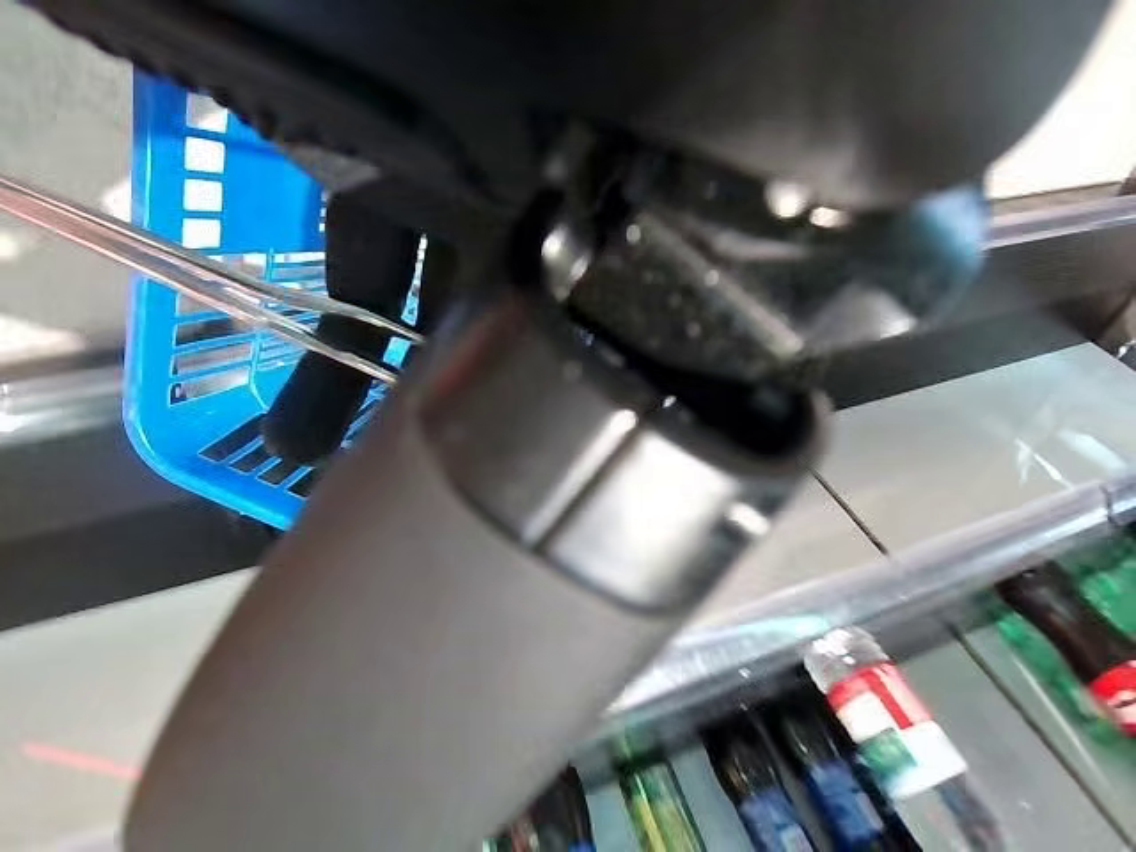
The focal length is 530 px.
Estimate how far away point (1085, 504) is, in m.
0.50
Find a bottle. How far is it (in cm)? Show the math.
Location: (916, 764)
Opposite edges: (871, 768), (938, 725)
Size in pixels = sqrt((938 - 871)^2 + (768 - 725)^2) = 80 px
Physical size ≈ 5.8 cm
Distance from the camera = focal length * physical size / size in pixels = 530 * 5.8 / 80 = 38.4 cm
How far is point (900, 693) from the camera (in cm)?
40.2
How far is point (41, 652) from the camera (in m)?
0.56
